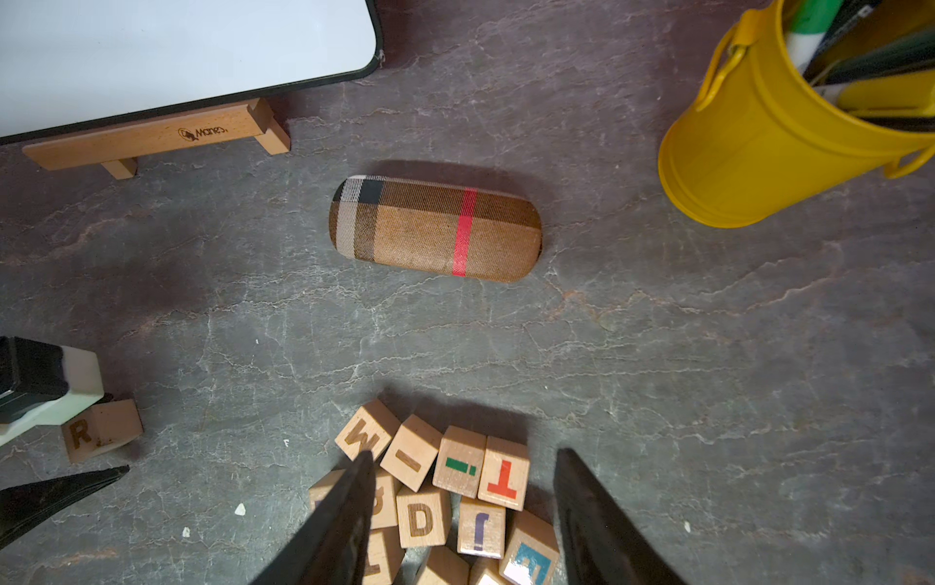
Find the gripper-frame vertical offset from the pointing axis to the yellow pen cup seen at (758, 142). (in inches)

2.9 in up.

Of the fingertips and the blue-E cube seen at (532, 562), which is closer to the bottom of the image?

The blue-E cube seen at (532, 562).

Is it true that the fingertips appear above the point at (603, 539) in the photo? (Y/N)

Y.

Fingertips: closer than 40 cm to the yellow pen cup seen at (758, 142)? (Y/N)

Y.

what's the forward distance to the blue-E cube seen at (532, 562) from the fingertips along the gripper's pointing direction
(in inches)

Approximately 1.9 in.

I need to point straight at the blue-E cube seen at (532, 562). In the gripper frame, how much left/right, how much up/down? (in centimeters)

4.3 cm right, 14.6 cm down.

